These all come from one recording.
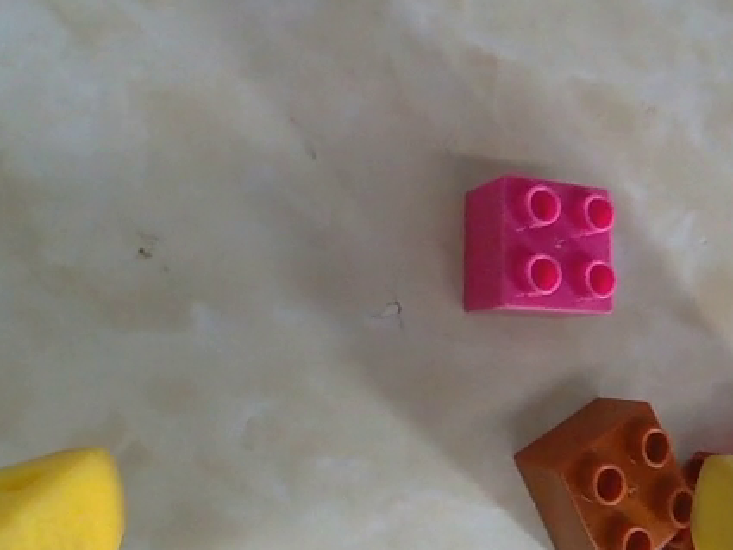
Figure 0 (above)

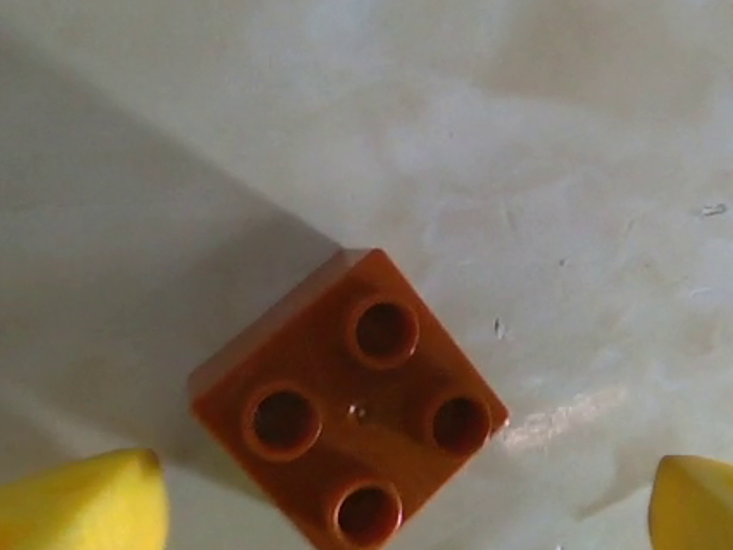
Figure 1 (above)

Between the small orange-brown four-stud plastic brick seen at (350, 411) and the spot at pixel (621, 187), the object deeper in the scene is the spot at pixel (621, 187).
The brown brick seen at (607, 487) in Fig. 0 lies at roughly 0.155 metres from the camera.
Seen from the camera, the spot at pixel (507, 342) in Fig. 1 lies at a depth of 0.116 metres.
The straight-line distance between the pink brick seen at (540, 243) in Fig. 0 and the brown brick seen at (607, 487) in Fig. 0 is 0.058 metres.
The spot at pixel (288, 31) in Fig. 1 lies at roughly 0.104 metres from the camera.
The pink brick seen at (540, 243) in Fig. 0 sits 0.159 metres from the camera.
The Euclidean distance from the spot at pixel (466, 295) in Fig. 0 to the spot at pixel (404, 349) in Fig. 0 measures 0.021 metres.
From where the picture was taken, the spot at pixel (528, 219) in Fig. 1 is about 0.116 metres away.
